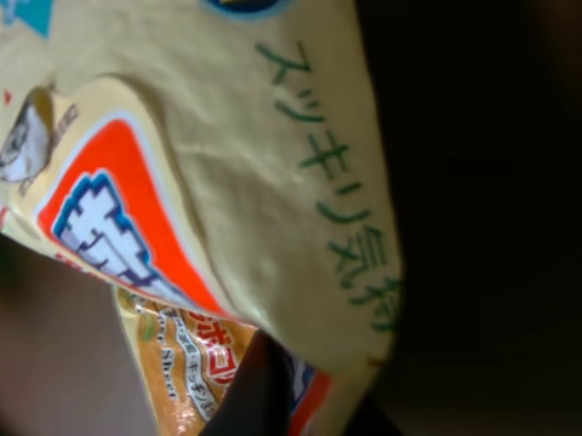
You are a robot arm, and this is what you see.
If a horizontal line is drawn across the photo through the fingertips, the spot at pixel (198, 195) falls above it.
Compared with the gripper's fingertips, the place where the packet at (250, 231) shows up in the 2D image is higher.
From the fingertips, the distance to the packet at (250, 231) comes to 43mm.
